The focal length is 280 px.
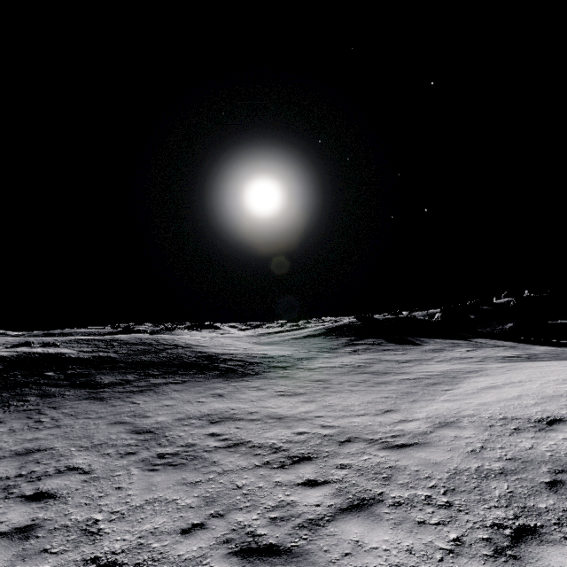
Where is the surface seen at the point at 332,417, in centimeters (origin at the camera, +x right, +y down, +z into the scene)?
(162, 443, 935)

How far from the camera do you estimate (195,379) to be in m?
16.1

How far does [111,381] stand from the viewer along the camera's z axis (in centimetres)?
1591

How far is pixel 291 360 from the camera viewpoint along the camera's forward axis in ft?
68.1

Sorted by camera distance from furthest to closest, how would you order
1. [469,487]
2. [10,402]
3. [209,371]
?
1. [209,371]
2. [10,402]
3. [469,487]

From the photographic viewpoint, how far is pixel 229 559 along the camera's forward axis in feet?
13.0

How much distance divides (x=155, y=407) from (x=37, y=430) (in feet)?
12.3

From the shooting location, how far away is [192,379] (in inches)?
633

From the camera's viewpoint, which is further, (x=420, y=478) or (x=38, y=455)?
(x=38, y=455)

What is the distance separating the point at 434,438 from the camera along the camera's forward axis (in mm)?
6871

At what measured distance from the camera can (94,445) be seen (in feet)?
27.6

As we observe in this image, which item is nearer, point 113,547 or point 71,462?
point 113,547

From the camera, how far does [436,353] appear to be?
20969mm

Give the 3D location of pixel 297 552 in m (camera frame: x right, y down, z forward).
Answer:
(0.19, 3.74, 3.94)

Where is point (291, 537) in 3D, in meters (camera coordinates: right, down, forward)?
(0.13, 3.81, 4.25)

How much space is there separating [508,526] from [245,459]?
516 centimetres

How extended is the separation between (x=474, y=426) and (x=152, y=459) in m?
8.26

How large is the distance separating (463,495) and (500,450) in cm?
172

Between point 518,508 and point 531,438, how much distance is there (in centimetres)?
244

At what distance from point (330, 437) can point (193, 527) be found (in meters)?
4.22

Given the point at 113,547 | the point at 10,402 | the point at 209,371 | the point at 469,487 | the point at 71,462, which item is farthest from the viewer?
the point at 209,371

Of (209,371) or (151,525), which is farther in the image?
(209,371)

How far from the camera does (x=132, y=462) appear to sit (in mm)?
7238
